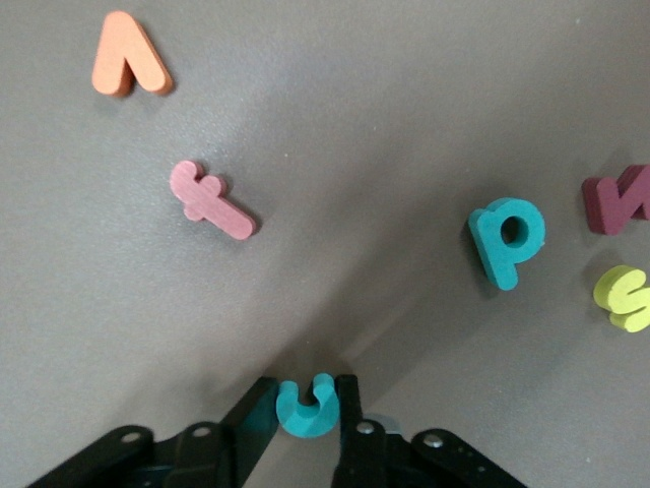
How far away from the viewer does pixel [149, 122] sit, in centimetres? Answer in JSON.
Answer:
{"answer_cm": 13}
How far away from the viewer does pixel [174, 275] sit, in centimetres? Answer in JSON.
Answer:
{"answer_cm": 14}
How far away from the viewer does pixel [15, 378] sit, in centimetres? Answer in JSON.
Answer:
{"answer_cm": 14}
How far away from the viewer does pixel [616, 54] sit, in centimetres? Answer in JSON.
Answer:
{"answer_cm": 14}
